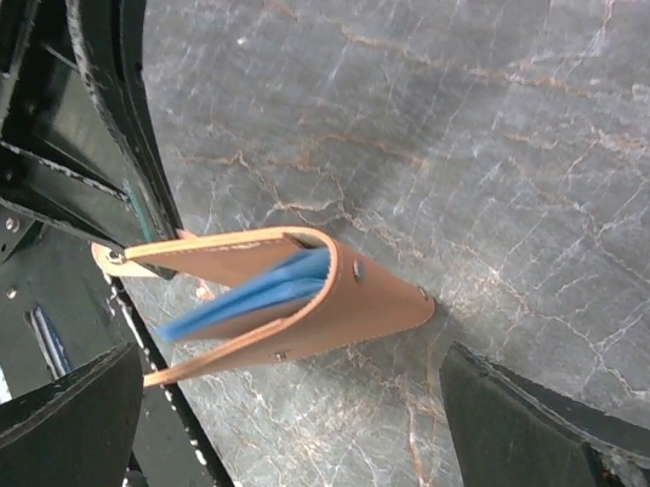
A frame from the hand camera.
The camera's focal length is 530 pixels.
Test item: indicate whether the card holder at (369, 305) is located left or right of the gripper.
right
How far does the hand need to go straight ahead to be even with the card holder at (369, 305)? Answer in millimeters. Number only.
17
